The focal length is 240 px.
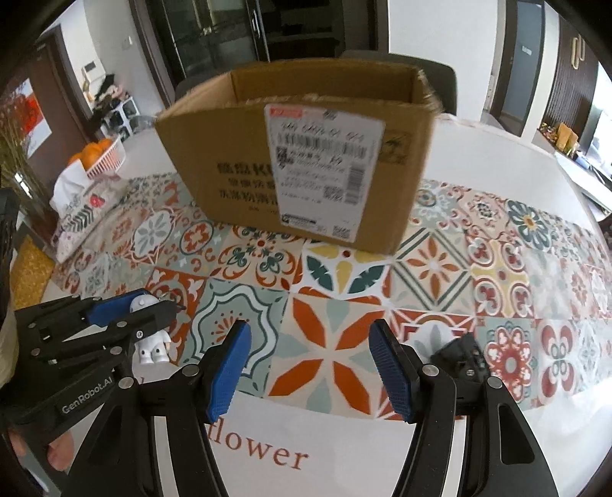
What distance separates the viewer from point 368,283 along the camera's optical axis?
0.214 meters

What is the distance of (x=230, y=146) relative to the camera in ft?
0.541

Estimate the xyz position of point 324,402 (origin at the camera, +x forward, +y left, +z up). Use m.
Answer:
(0.163, -0.012, -0.110)

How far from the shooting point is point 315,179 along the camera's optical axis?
16.9cm

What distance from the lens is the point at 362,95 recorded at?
211 millimetres

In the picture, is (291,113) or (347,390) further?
(347,390)

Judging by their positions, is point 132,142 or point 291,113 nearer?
point 291,113

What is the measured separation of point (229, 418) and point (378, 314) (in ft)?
0.522

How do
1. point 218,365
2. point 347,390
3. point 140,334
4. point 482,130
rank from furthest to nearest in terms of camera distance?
point 482,130
point 347,390
point 140,334
point 218,365

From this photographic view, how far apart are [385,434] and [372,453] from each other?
0.019 meters

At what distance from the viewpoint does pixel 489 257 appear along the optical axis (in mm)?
210

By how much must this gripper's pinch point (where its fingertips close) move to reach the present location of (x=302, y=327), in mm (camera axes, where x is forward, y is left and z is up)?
(69, 7, -19)

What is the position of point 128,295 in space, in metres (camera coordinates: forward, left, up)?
(0.137, 0.136, -0.024)

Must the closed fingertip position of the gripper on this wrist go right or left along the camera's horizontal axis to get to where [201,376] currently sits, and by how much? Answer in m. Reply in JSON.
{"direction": "left", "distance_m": 0.040}

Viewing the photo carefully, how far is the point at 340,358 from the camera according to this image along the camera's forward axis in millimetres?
181

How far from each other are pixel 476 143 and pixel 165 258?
570 mm

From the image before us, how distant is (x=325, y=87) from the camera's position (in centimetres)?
21.6

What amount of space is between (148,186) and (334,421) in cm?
47.6

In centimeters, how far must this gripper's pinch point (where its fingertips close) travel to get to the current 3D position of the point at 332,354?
6.9

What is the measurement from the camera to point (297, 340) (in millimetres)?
193

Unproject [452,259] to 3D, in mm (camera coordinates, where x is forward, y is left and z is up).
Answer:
(216, -150, 4)

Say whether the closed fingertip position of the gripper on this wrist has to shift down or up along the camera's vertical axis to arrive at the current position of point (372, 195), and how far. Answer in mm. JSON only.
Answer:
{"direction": "up", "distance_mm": 87}

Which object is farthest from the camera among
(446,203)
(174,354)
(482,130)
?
(482,130)

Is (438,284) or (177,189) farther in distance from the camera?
(177,189)

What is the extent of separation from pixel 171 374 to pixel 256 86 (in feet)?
1.132

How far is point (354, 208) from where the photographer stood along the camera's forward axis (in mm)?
183

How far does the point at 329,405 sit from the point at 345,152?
18.5 centimetres
